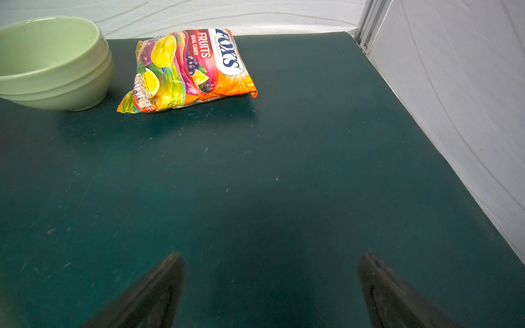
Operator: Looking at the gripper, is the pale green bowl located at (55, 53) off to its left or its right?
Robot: It's left for the pale green bowl located at (55, 53).
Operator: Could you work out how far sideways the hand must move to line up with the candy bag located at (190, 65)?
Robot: Just about 10.0 cm to the left.
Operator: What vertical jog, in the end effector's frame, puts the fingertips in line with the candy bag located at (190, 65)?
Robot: The up/down offset of the candy bag located at (190, 65) from the tool axis, in gripper coordinates, is 8.5 cm up.
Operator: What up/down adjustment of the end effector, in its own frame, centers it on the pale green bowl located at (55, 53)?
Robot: The up/down move of the end effector in its own frame that lines it up with the pale green bowl located at (55, 53) is 9.7 cm up.
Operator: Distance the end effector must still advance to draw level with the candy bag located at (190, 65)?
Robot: About 18.6 cm.
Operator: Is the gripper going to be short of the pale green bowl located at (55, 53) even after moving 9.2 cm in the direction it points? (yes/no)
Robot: Yes.
